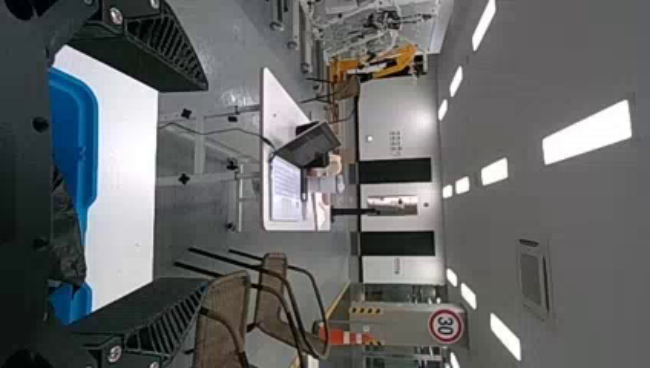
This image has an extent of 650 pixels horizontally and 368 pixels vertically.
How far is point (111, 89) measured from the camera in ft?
1.500

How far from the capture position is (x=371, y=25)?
3882 mm

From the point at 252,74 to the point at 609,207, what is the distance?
9.614ft

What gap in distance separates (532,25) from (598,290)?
2.746m

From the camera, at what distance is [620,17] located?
2.239m

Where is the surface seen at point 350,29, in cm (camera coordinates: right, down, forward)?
(29.9, -227.5, 494.2)

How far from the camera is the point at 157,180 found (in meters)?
1.332

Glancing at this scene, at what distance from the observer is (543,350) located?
354.7 centimetres

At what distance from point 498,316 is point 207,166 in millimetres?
4919

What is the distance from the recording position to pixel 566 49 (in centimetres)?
291.8

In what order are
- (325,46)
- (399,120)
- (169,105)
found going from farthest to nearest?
(399,120), (325,46), (169,105)

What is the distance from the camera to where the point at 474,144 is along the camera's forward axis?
6154 millimetres

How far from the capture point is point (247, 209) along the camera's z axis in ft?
8.671

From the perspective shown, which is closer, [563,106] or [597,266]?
[597,266]

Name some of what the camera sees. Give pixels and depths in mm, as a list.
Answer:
- pale panel (399, 322): 7385 mm

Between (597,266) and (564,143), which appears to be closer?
(597,266)

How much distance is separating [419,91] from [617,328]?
7.411 m

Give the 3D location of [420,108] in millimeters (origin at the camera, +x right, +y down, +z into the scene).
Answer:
(2434, -2002, 8938)
